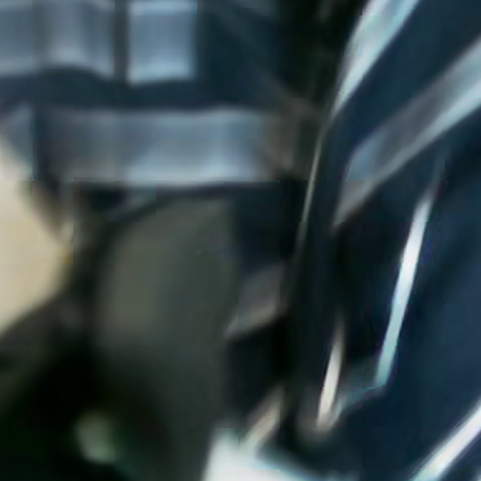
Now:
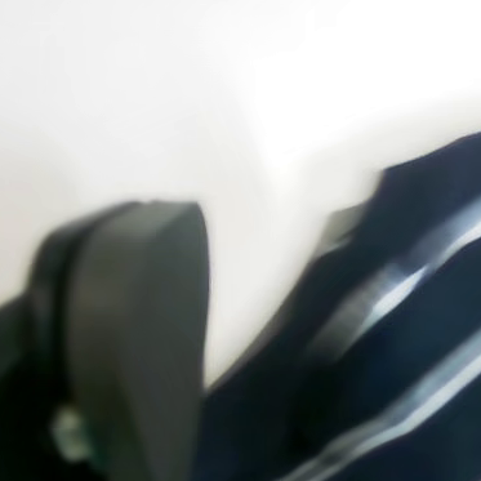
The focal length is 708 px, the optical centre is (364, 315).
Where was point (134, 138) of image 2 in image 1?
out of view
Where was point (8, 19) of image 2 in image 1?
out of view
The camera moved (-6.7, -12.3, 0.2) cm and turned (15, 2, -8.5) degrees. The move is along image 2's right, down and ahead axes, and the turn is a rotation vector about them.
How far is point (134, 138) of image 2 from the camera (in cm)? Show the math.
In image 1: out of view, so can't triangulate
Depth ~ 18.3 cm
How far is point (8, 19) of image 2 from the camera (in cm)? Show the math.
In image 1: out of view, so can't triangulate
Depth ~ 17.6 cm
